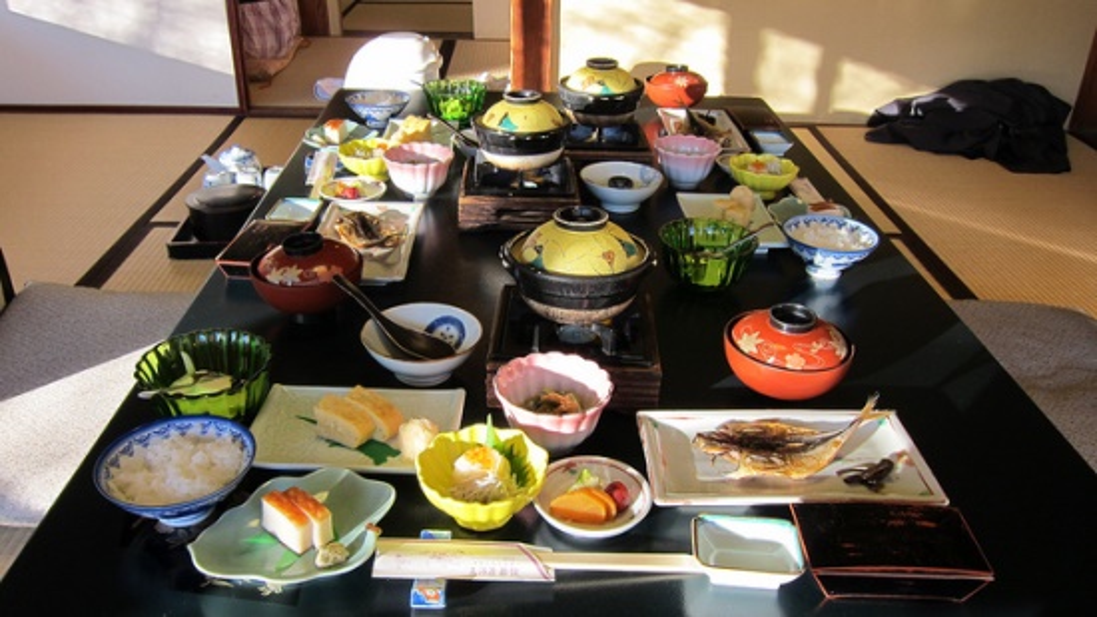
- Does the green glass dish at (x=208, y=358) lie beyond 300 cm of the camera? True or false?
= False
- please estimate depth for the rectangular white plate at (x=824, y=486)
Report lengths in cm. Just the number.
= 98.2
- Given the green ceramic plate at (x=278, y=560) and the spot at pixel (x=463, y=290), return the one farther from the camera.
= spot at pixel (x=463, y=290)
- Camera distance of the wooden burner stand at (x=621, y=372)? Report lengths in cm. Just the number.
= 104.8
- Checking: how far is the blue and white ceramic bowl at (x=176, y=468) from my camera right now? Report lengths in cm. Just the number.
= 92.4
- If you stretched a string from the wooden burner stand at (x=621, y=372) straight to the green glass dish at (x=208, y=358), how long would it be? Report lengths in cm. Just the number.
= 35.8
